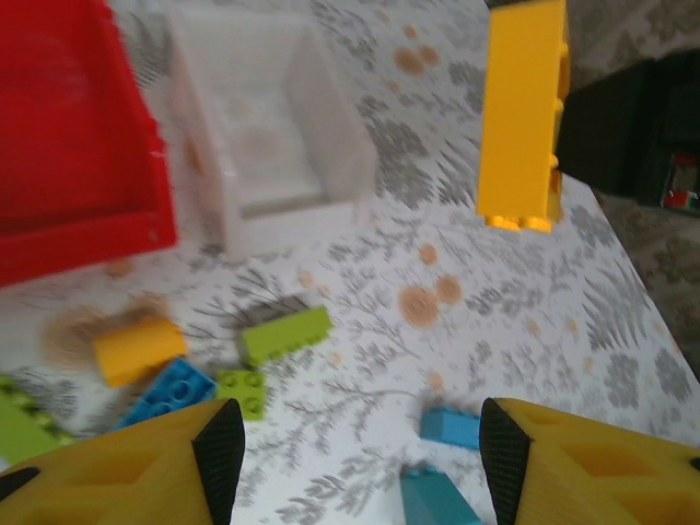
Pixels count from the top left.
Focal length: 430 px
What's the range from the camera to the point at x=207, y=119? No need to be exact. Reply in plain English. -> 27 centimeters from the camera.
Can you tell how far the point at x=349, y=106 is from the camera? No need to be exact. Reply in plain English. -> Roughly 35 centimeters from the viewpoint.
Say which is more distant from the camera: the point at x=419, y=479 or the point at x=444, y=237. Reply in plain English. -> My answer is the point at x=444, y=237.
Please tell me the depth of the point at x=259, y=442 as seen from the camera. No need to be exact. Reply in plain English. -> Somewhere near 29 centimeters.
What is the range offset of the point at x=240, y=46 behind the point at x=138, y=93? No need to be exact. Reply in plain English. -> by 8 centimeters
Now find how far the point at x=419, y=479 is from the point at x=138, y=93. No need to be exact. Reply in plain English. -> It comes to 32 centimeters.
